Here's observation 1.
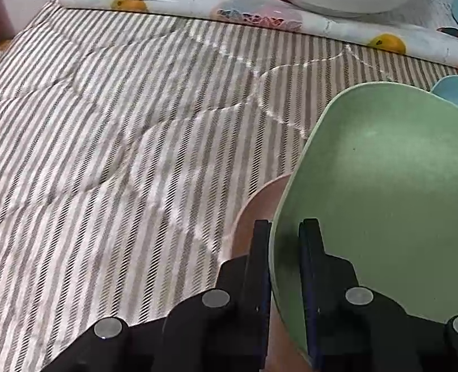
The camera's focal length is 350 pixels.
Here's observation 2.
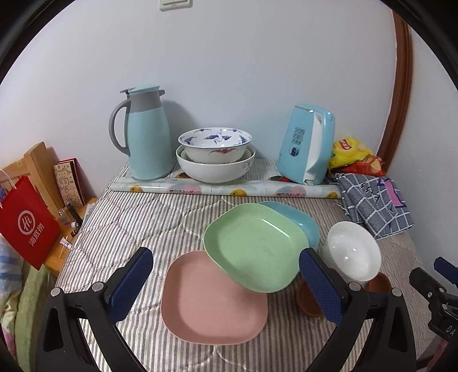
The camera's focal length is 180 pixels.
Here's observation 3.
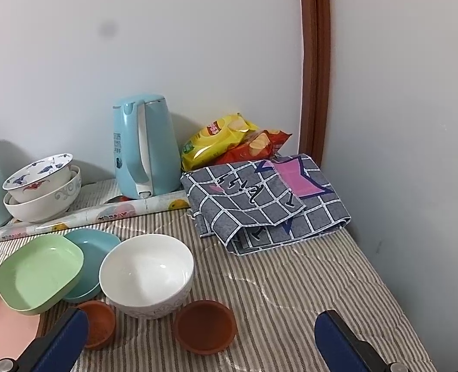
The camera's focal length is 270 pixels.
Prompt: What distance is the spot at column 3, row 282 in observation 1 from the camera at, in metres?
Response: 0.170 metres, roughly.

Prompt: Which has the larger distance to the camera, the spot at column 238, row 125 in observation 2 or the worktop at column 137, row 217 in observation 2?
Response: The spot at column 238, row 125 in observation 2 is further away.

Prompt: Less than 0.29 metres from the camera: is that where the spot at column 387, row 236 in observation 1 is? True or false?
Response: true

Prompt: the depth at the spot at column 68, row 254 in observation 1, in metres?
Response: I'd say 0.183 metres.

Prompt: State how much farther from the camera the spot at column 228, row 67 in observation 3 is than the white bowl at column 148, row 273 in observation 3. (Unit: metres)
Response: The spot at column 228, row 67 in observation 3 is 0.258 metres farther back.

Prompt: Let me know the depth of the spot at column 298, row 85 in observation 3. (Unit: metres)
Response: Its depth is about 0.665 metres.

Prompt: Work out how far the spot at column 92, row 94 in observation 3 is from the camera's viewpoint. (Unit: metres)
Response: Roughly 0.535 metres from the viewpoint.

